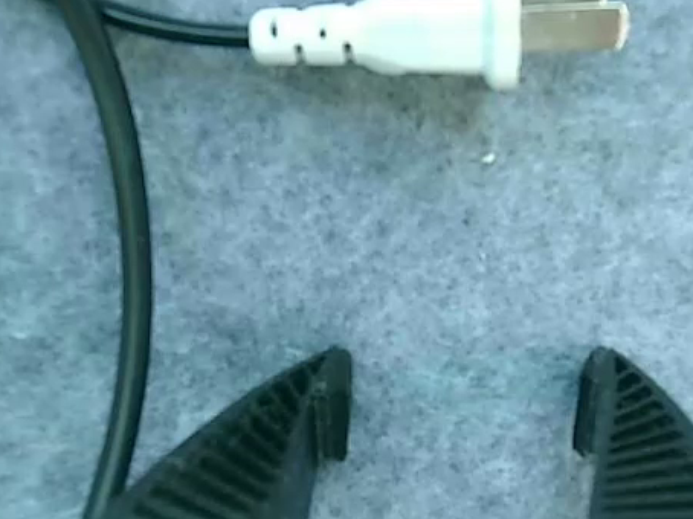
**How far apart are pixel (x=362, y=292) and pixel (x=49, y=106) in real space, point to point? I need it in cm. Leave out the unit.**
6.5

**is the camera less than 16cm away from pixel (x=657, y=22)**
Yes

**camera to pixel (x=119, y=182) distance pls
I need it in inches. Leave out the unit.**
4.5

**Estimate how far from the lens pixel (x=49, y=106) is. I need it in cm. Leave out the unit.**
12.5

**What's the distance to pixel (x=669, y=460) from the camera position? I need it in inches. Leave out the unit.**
3.6

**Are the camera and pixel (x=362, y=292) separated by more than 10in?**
No

